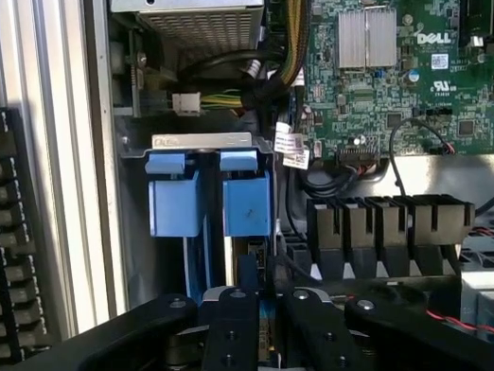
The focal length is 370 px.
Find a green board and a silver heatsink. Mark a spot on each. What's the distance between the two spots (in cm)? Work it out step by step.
Green board: at (354, 106), depth ~ 30.0 cm
Silver heatsink: at (367, 30), depth ~ 28.5 cm
Difference across the image ~ 5.7 cm
Depth difference = 30.0 - 28.5 = 1.5 cm
Total distance = sqrt(difference across the image**2 + depth difference**2) = sqrt(5.7**2 + 1.5**2) = 5.9 cm
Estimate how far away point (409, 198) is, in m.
0.25
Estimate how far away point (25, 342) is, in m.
0.32
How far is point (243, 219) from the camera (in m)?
0.17
